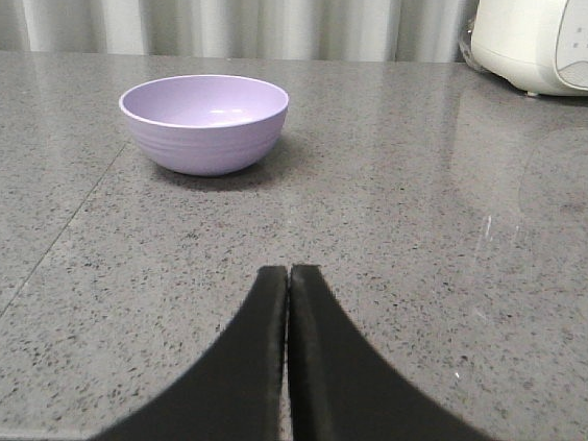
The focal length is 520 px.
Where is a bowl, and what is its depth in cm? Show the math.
Location: (188, 128)
Edges: (128, 125), (282, 125)
Size in pixels = 282 - 128 = 154 px
Real size ≈ 11.3 cm
Depth = focal length × real size / size in pixels = 520 × 11.3 / 154 = 38.2 cm
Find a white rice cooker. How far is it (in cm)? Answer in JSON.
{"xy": [548, 23], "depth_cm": 57.1}
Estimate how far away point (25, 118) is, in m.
0.53
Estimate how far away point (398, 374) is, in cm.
7.6
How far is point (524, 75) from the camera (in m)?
0.62
